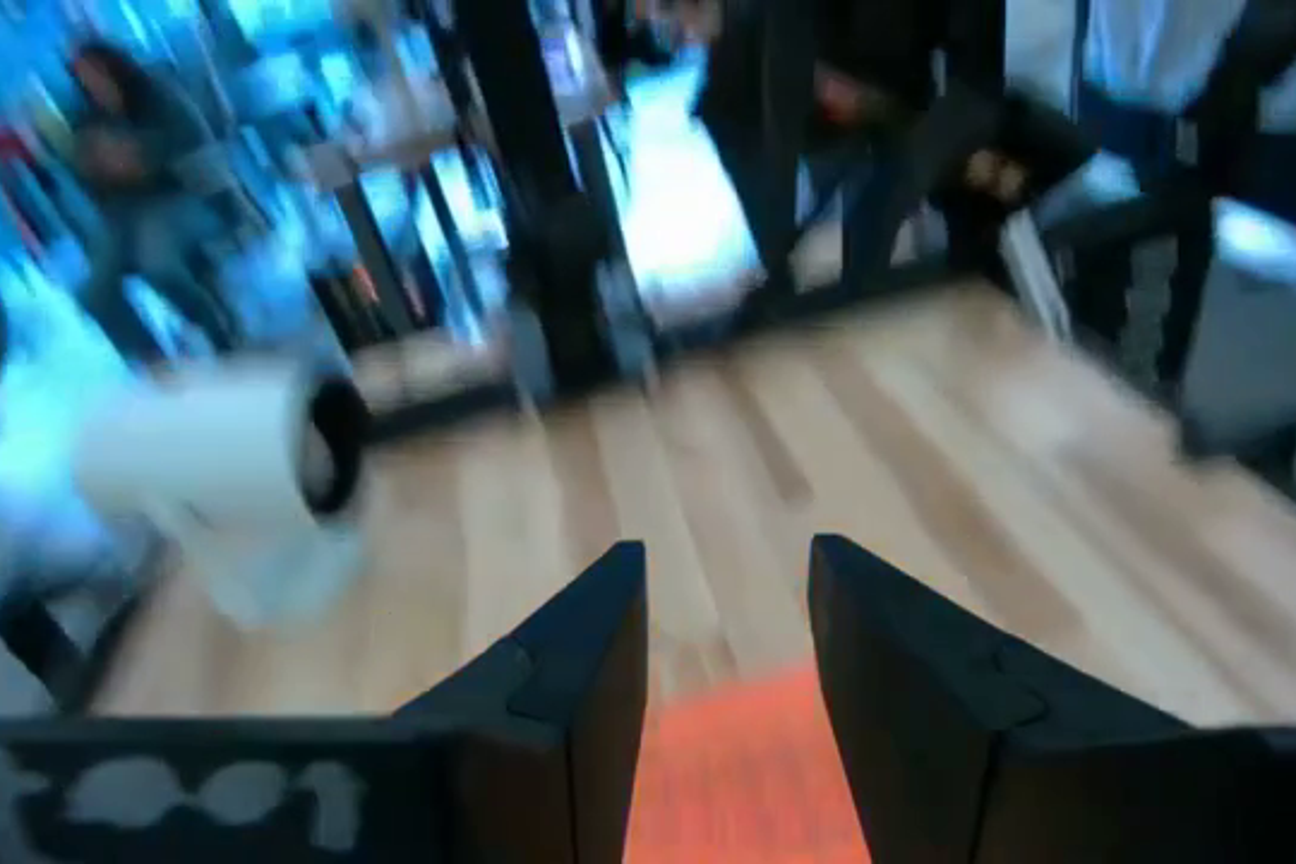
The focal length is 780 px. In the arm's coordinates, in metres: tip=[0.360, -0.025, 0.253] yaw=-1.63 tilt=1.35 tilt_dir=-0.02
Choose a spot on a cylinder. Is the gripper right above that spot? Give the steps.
Cylinder: pixel (229, 469)
Where the gripper would land: below the image
Offset right in the image ~ -0.296 m
Offset up in the image ~ 0.288 m
Image right, in the arm's axes = (cos(yaw), sin(yaw)) = (cos(-1.63), sin(-1.63)) = (-0.059, -0.998)
Image up, in the arm's axes = (-sin(yaw), cos(yaw)) = (0.998, -0.059)
Move = offset right * image right + offset up * image up = -0.296 * (-0.059, -0.998) + 0.288 * (0.998, -0.059) = (0.305, 0.278) m
Target = tip + move = (0.360, -0.025) + (0.305, 0.278) = (0.665, 0.253) m
Distance to move = sqrt(0.305**2 + 0.278**2) = 0.413 m
Lined up (within 0.02 m)? 0.413 >= 0.02, so no
